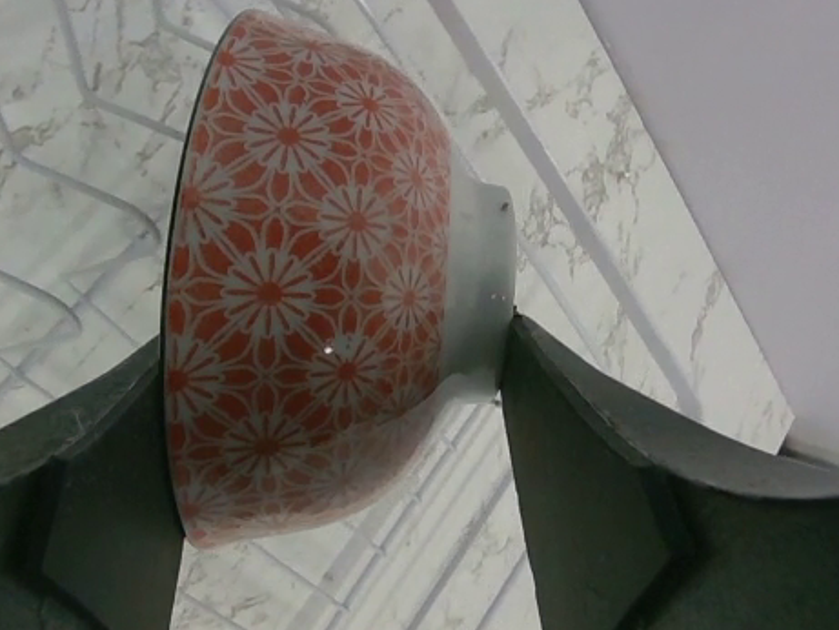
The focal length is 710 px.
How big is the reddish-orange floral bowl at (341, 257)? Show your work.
Physical size ≈ 8.5 cm
Opposite edges: (323, 524), (355, 48)
Size in the image = sqrt((355 - 323)^2 + (524 - 48)^2) = 477 px
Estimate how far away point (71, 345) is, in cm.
26.5
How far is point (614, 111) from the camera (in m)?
0.43
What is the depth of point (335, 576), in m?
0.35
